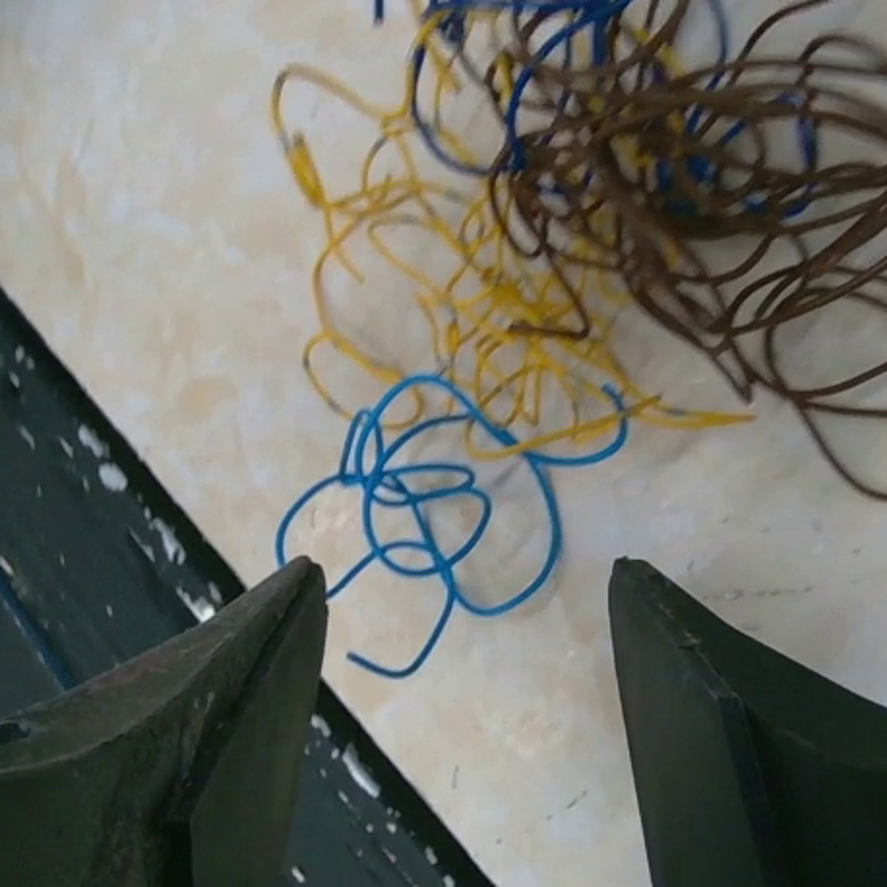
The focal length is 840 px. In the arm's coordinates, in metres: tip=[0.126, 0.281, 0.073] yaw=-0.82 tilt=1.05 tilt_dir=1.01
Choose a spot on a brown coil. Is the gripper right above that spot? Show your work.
Brown coil: at (750, 237)
Spot straight below the gripper: (577, 567)
Offset right in the image ~ 0.044 m
Offset up in the image ~ 0.075 m
Image right, in the arm's axes = (cos(yaw), sin(yaw)) = (cos(-0.82), sin(-0.82)) = (0.682, -0.731)
Image up, in the arm's axes = (-sin(yaw), cos(yaw)) = (0.731, 0.682)
Move = offset right * image right + offset up * image up = 0.044 * (0.682, -0.731) + 0.075 * (0.731, 0.682) = (0.085, 0.019) m
New position = tip + move = (0.126, 0.281) + (0.085, 0.019) = (0.211, 0.300) m
Length of the move = sqrt(0.085**2 + 0.019**2) = 0.087 m
Lined up (within 0.02 m)? 0.087 >= 0.02, so no
